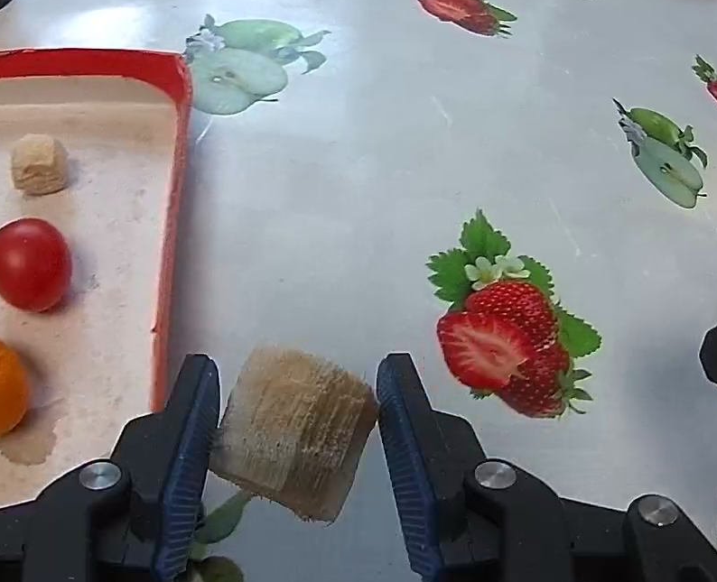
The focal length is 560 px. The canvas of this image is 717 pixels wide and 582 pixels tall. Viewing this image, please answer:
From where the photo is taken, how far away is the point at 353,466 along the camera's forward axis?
4.33 inches

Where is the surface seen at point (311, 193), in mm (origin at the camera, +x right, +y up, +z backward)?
(-20, 42, -236)

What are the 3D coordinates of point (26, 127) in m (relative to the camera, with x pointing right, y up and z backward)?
(-0.155, 0.074, -0.220)

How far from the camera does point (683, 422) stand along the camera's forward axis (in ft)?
0.690

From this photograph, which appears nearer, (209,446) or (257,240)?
(209,446)

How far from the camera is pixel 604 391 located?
212 millimetres

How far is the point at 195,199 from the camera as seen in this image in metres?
0.222

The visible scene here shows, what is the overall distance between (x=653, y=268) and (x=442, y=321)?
126 mm

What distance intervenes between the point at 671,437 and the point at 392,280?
0.140 m

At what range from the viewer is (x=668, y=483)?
0.194m

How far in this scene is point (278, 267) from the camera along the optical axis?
0.696 ft

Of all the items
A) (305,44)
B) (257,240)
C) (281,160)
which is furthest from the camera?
(305,44)

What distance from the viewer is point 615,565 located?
0.237 ft

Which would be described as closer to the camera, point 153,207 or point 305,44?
point 153,207

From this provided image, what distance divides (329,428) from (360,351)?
96 mm

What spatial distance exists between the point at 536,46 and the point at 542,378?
0.250 m

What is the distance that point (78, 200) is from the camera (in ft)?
0.675

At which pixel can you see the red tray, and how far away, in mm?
(172, 212), 181 mm
